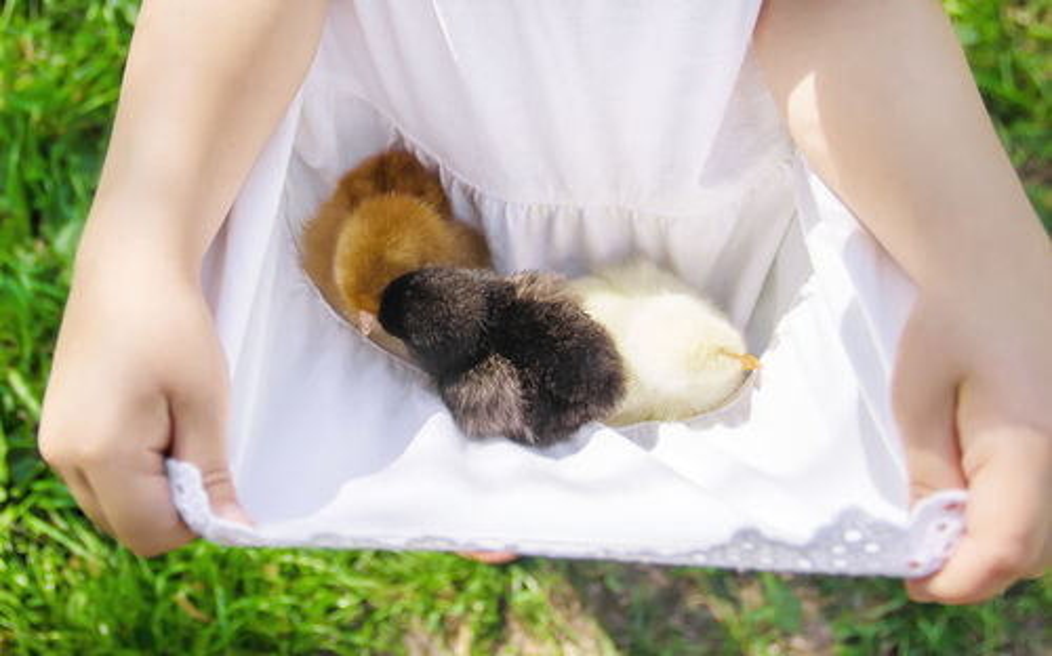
What's the depth of the white chick @ (665,341) in this frame in cm? A rough figure will do. Leave out the unit.
39
Is the point at (1008,354) nearer to the point the photo was taken from than the brown chick @ (383,234)?
yes
Has the point at (270,97) got more than 40cm of space between it and the camera?
no
Which of the point at (19,26) and the point at (701,345) is the camera farther from?
point at (19,26)
Say how far the white chick @ (665,341) is from the brown chick @ (383,234). Report lengths in cm. A rough figure will do. Leave out the unit.
10
